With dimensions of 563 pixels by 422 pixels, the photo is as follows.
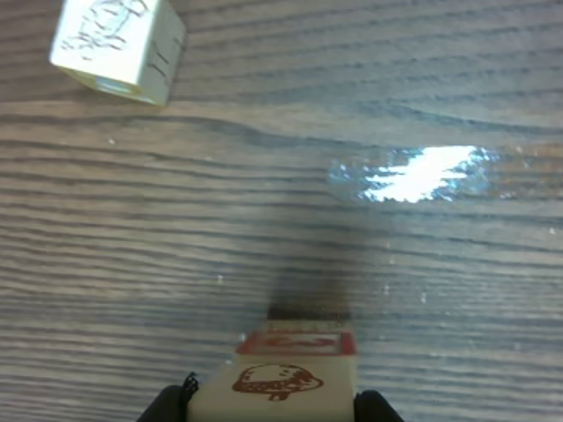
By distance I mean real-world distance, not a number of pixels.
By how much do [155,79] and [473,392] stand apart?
0.501 ft

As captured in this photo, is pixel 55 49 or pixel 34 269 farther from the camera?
pixel 34 269

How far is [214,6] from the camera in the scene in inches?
7.35

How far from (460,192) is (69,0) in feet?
0.470

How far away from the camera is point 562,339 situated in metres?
0.166

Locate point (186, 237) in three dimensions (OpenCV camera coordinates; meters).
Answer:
(-0.035, 0.010, 0.182)

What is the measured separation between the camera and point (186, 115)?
185 mm

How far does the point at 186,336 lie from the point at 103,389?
0.037 m

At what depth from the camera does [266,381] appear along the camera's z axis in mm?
93

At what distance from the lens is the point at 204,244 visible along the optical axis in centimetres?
18.1

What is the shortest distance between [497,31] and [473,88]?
0.021m

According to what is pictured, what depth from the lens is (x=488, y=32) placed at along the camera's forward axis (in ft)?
0.574

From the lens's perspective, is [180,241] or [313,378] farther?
[180,241]

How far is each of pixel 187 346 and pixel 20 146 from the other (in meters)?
0.099

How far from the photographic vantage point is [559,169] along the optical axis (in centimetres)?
16.9

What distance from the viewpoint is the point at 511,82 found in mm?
173

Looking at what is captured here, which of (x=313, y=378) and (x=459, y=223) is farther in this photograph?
(x=459, y=223)

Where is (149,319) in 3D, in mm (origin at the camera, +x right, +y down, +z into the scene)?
(-48, 40, 182)

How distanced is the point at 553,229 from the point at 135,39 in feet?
0.496

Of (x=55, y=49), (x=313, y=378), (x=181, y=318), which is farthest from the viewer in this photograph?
(x=181, y=318)

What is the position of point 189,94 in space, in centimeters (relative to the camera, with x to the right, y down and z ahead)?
(-3.4, -4.3, 18.5)

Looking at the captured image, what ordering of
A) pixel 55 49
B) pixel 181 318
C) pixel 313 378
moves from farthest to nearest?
1. pixel 181 318
2. pixel 55 49
3. pixel 313 378

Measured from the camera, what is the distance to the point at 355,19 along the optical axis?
18.0 centimetres
